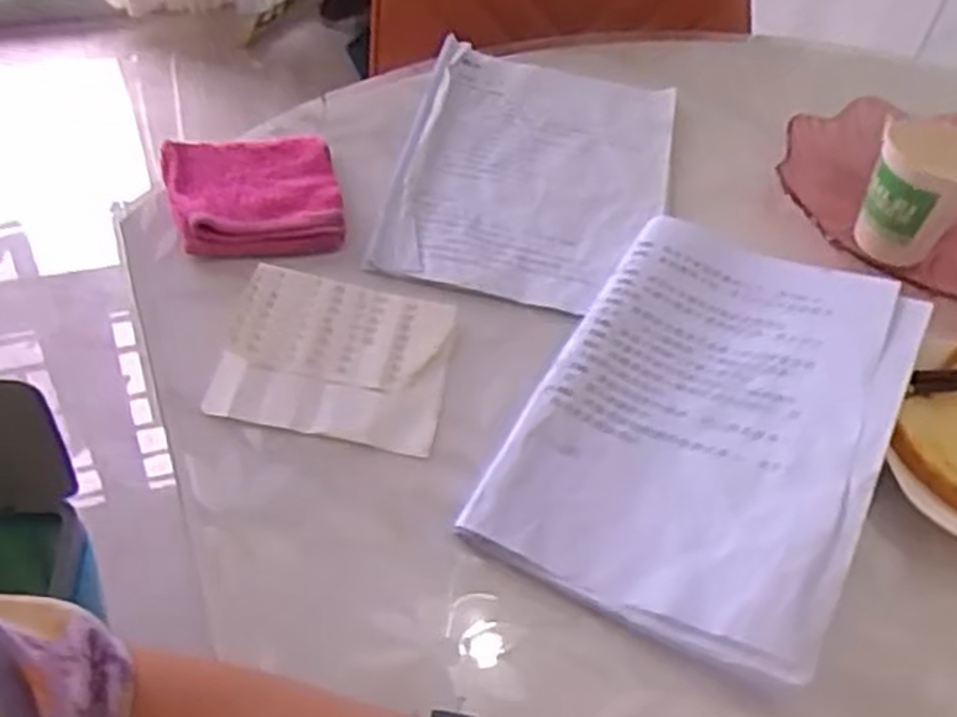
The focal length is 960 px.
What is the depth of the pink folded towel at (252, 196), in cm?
65.9
